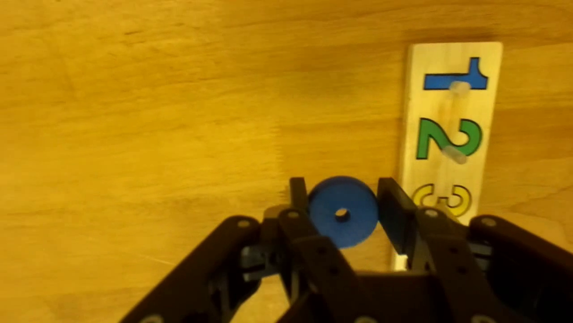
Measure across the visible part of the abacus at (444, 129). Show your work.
Real span ~ 5.4 cm
Opposite edges: (404, 126), (490, 133)
Apparent span = sqrt((490 - 404)**2 + (133 - 126)**2) = 86 px
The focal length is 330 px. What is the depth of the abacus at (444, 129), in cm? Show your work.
Depth = focal length * real span / apparent span = 330 * 5.4 / 86 = 20.7 cm
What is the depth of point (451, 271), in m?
0.09
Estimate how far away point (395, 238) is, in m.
0.15
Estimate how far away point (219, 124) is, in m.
0.23
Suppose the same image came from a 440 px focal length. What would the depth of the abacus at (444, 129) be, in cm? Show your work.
Depth = focal length * real span / apparent span = 440 * 5.4 / 86 = 27.6 cm
